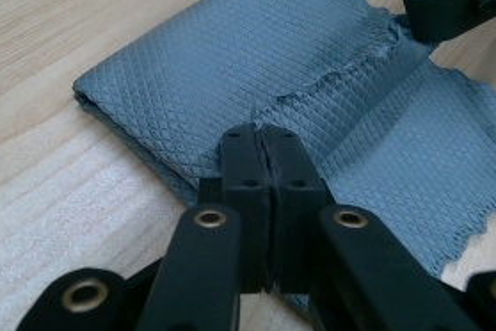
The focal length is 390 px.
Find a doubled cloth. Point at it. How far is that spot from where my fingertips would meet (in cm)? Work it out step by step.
Where the fingertips would meet: pixel (251, 161), depth ≈ 11.4 cm
Doubled cloth: pixel (283, 54), depth ≈ 13.5 cm
Forward = object depth - fingertip depth = 13.5 - 11.4 = 2.1 cm
Right of the fingertips ≈ 1.3 cm
Down from the fingertips ≈ -3.6 cm
Total distance = √(forward² + right² + down²) = √(2.1² + 1.3² + (-3.6)²) = 4.4 cm
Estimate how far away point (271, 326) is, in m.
0.106
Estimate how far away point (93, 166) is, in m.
0.126
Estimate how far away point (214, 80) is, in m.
0.120
